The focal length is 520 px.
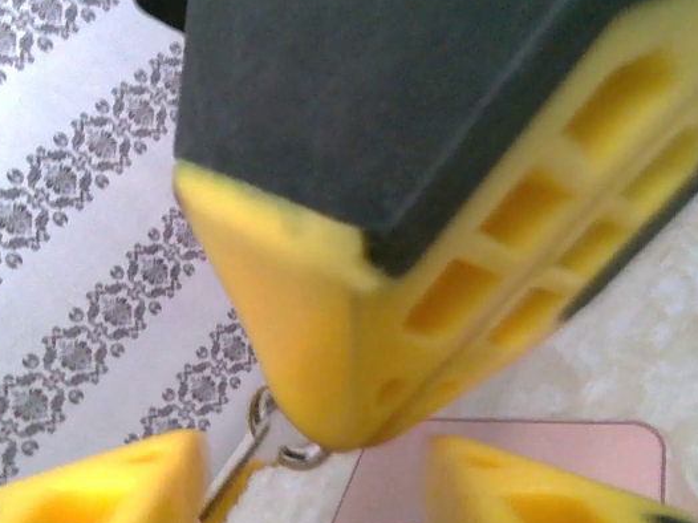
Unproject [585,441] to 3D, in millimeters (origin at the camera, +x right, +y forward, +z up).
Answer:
(116, 261, -88)

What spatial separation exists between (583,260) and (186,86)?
5.2 cm

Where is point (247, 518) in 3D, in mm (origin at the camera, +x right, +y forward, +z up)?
(-97, 490, -246)

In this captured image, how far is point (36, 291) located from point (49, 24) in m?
0.274

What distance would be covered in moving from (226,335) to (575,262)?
58.3cm

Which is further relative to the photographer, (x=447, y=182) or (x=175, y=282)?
(x=175, y=282)

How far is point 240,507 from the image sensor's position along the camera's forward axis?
50.9 centimetres

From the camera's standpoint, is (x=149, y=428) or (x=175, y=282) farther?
(x=175, y=282)

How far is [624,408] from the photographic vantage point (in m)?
0.359

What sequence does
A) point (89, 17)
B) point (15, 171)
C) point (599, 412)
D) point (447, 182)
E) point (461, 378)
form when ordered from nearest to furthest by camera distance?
point (447, 182) → point (461, 378) → point (599, 412) → point (15, 171) → point (89, 17)

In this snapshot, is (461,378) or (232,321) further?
(232,321)

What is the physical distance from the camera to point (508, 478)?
2.93 inches

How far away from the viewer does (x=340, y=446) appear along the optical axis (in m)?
0.067

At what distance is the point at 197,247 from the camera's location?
1.970 feet

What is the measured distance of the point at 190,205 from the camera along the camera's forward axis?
0.060 m

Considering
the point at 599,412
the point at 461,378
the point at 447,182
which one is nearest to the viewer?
the point at 447,182

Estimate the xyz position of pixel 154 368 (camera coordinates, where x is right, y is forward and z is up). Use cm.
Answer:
(-21.3, 55.5, -11.7)

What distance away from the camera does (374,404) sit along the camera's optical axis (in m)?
0.060

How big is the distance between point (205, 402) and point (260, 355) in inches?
22.12

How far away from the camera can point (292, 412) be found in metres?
0.070

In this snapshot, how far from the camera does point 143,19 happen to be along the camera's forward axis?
58.0 cm

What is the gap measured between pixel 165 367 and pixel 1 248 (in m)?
0.203

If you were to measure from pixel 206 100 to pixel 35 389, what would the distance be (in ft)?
1.727
